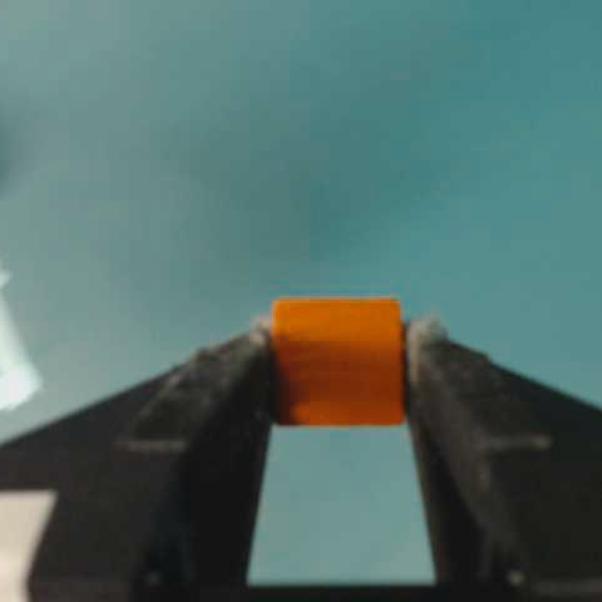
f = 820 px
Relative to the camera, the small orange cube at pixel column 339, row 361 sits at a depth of 13.8 cm.
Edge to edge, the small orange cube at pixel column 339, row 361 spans 2.2 cm.
